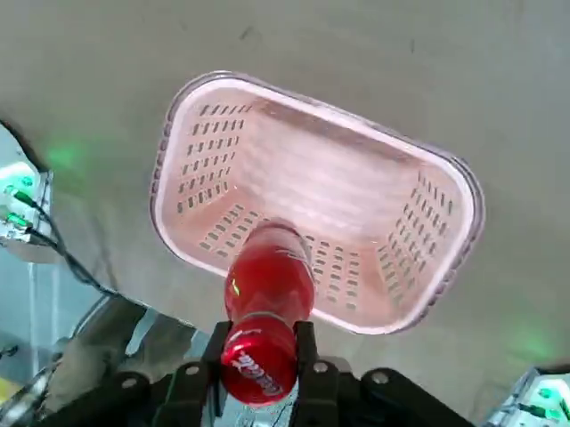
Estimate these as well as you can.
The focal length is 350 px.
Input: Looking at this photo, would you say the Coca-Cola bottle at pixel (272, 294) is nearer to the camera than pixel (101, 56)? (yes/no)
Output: yes
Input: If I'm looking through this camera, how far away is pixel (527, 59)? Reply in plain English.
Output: Somewhere near 37.9cm.
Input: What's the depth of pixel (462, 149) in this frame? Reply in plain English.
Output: Looks like 42.8cm.
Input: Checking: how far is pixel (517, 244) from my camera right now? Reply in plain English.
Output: That's 45.8cm.
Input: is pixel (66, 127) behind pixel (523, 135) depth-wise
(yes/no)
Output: yes
